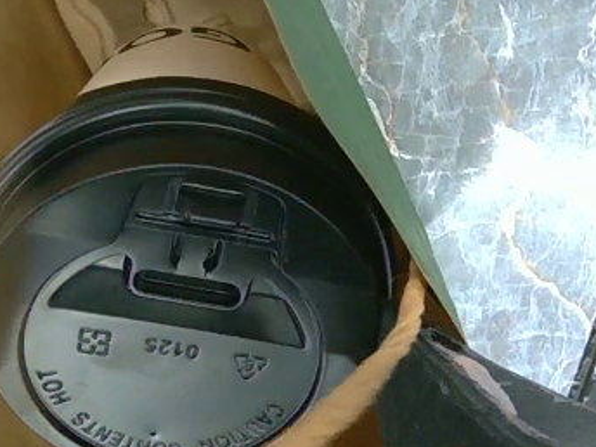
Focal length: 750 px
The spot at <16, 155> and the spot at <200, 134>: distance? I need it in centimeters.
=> 3.4
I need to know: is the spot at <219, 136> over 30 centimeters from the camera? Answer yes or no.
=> No
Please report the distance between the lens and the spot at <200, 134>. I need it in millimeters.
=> 130
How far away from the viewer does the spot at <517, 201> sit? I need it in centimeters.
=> 37.3
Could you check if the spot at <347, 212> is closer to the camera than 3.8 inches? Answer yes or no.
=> No
